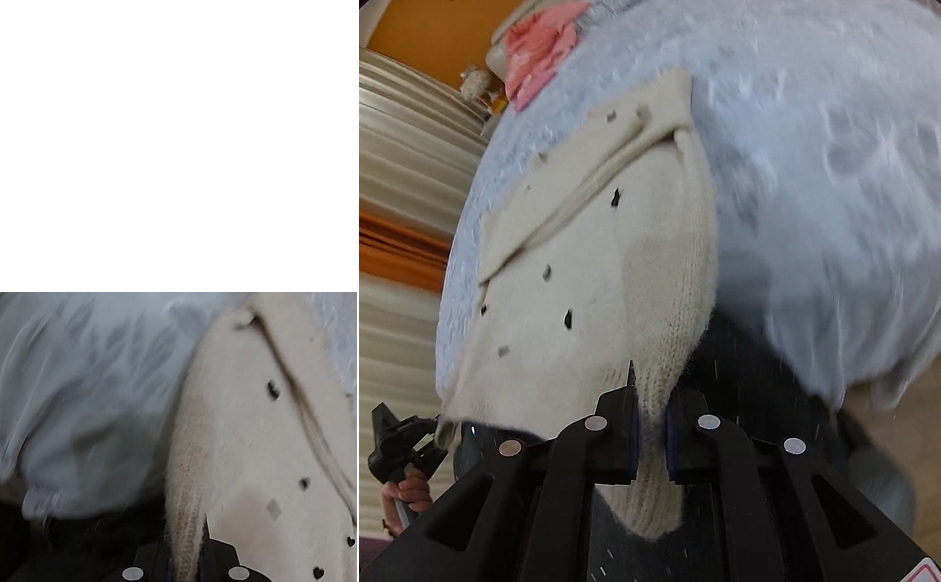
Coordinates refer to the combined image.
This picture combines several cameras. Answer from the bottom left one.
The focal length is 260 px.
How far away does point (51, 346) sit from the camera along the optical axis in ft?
0.64

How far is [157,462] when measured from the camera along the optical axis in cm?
25.1

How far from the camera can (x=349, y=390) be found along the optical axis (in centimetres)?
59.3

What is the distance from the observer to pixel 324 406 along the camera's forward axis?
0.35 metres

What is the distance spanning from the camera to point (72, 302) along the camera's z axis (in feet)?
0.63

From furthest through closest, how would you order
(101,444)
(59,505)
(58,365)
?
1. (59,505)
2. (101,444)
3. (58,365)

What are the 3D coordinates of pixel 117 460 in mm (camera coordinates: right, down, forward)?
(-59, 22, 252)

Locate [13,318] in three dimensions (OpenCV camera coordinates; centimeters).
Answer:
(-14.5, -10.7, 18.4)

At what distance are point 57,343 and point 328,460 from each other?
36.4 centimetres

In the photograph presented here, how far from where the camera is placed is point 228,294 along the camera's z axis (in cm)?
30.9

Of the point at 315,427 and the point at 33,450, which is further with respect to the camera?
the point at 315,427

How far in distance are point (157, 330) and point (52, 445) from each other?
15.9cm

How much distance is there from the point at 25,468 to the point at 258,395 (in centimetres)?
28.5

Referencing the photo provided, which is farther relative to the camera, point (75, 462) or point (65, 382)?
point (75, 462)

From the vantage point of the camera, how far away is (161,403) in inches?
9.39

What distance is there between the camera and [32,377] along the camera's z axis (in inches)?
8.12

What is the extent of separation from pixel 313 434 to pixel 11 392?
1.195 ft

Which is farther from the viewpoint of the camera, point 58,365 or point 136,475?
point 136,475

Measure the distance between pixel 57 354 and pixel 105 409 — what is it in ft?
0.21

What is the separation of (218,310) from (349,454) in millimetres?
333

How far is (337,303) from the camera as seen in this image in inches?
26.37

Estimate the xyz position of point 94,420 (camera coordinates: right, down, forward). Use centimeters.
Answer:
(-7.5, -1.6, 23.2)

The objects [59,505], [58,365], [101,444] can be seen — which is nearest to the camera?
[58,365]
